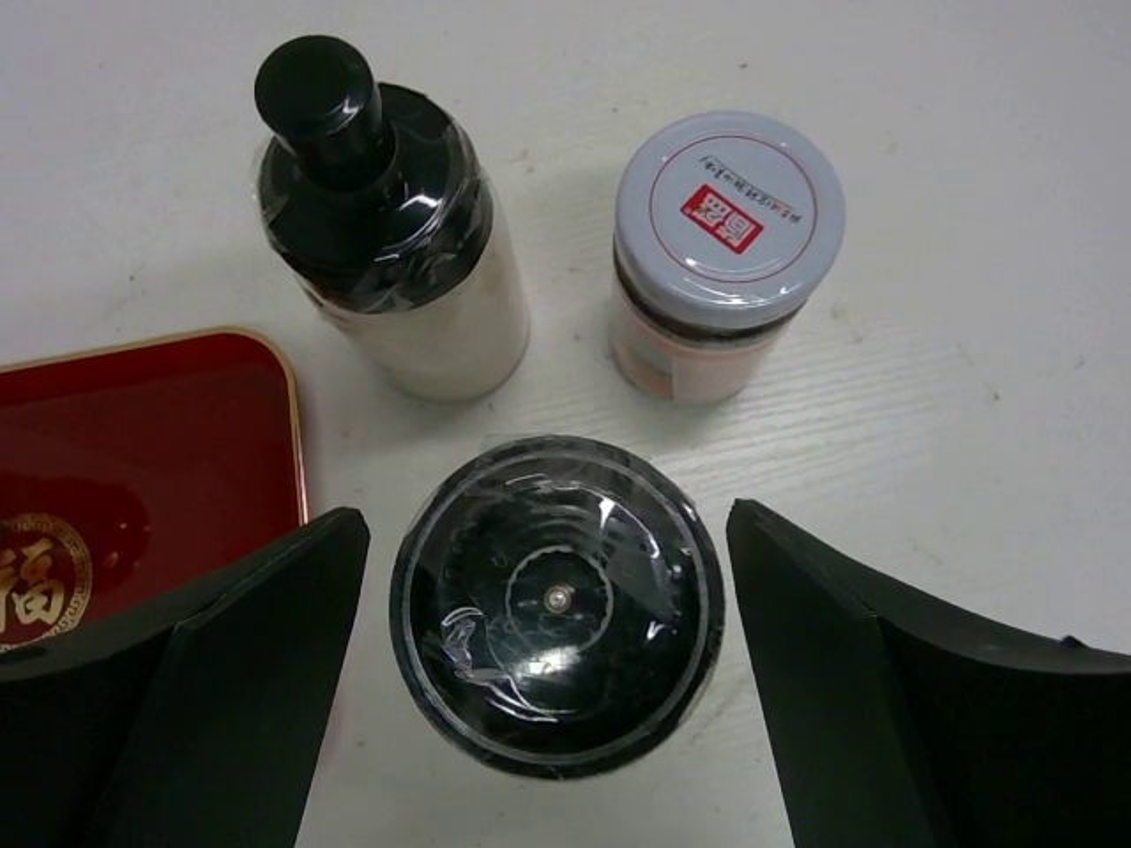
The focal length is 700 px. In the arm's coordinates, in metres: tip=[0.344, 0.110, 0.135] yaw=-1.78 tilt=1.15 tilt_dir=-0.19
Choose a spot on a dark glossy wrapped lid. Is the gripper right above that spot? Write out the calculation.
Dark glossy wrapped lid: pixel (557, 601)
Spot straight below the gripper: (545, 520)
Offset right in the image ≈ 0.004 m
Offset up in the image ≈ -0.018 m
Image right, in the arm's axes = (cos(yaw), sin(yaw)) = (cos(-1.78), sin(-1.78)) = (-0.208, -0.978)
Image up, in the arm's axes = (-sin(yaw), cos(yaw)) = (0.978, -0.208)
Move = offset right × image right + offset up × image up = 0.004 × (-0.208, -0.978) + (-0.018) × (0.978, -0.208) = (-0.018, 0.000) m
Goal = tip + move = (0.344, 0.110) + (-0.018, 0.000) = (0.326, 0.110) m
Length of the move = √((-0.018)² + 0.000²) = 0.018 m
Lined up (within 0.02 m)? 0.018 < 0.02, so yes
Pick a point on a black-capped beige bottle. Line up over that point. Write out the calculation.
Black-capped beige bottle: pixel (398, 248)
Spot straight below the gripper: (545, 520)
Offset right in the image ≈ -0.035 m
Offset up in the image ≈ 0.067 m
Image right, in the arm's axes = (cos(yaw), sin(yaw)) = (cos(-1.78), sin(-1.78)) = (-0.208, -0.978)
Image up, in the arm's axes = (-sin(yaw), cos(yaw)) = (0.978, -0.208)
Move = offset right × image right + offset up × image up = -0.035 × (-0.208, -0.978) + 0.067 × (0.978, -0.208) = (0.073, 0.020) m
Goal = tip + move = (0.344, 0.110) + (0.073, 0.020) = (0.417, 0.130) m
Length of the move = √(0.073² + 0.020²) = 0.076 m
Lined up before the move (within 0.02 m)? 0.076 ≥ 0.02, so no
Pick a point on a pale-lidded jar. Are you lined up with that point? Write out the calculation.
Pale-lidded jar: pixel (725, 248)
Spot straight below the gripper: (545, 520)
Offset right in the image ≈ 0.047 m
Offset up in the image ≈ 0.073 m
Image right, in the arm's axes = (cos(yaw), sin(yaw)) = (cos(-1.78), sin(-1.78)) = (-0.208, -0.978)
Image up, in the arm's axes = (-sin(yaw), cos(yaw)) = (0.978, -0.208)
Move = offset right × image right + offset up × image up = 0.047 × (-0.208, -0.978) + 0.073 × (0.978, -0.208) = (0.062, -0.061) m
Goal = tip + move = (0.344, 0.110) + (0.062, -0.061) = (0.406, 0.049) m
Length of the move = √(0.062² + (-0.061)²) = 0.087 m
Lined up (within 0.02 m)? 0.087 ≥ 0.02, so no
